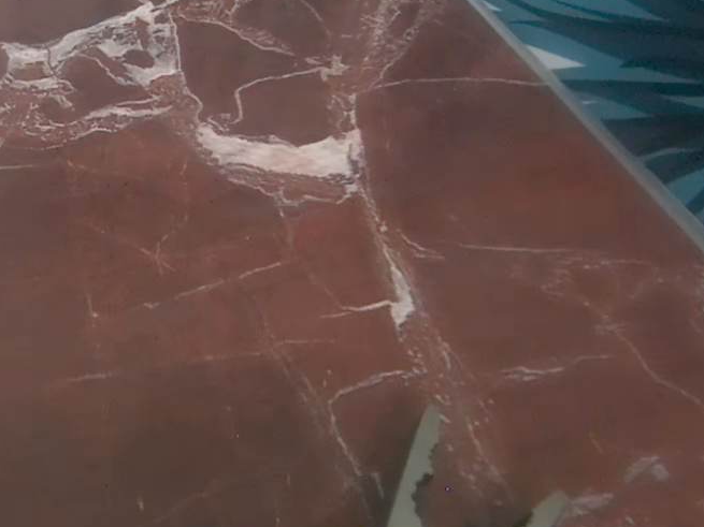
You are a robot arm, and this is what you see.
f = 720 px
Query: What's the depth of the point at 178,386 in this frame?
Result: Roughly 0.225 m
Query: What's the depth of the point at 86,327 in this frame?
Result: Roughly 0.226 m
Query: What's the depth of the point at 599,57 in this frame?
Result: Roughly 0.428 m
